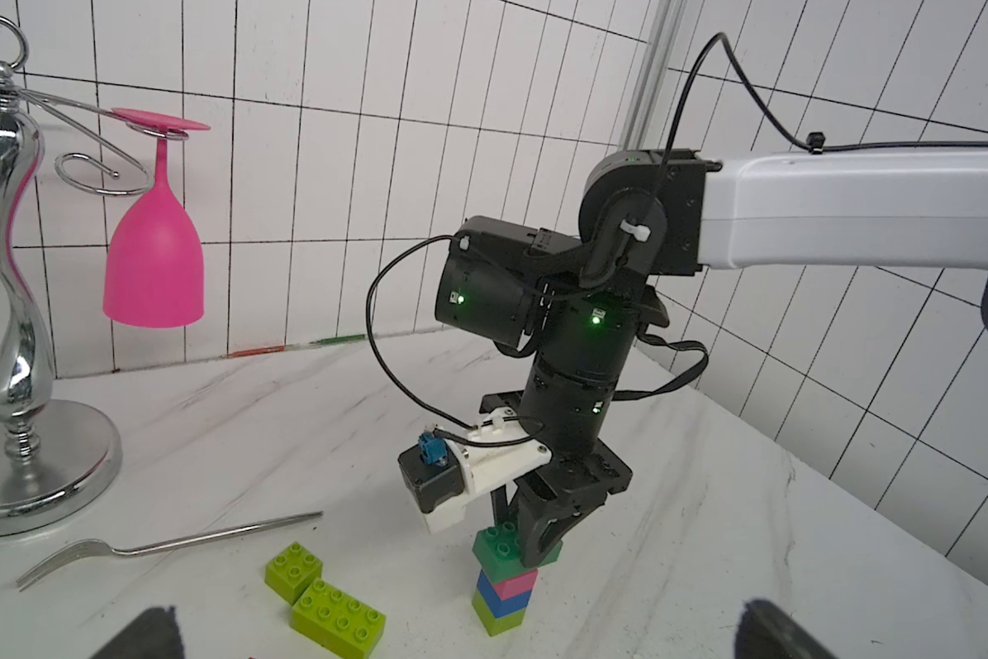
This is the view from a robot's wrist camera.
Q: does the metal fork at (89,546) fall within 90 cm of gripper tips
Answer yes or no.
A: yes
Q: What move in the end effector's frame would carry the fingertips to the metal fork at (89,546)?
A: 27.4 cm left, then 25.7 cm down, then 24.3 cm forward
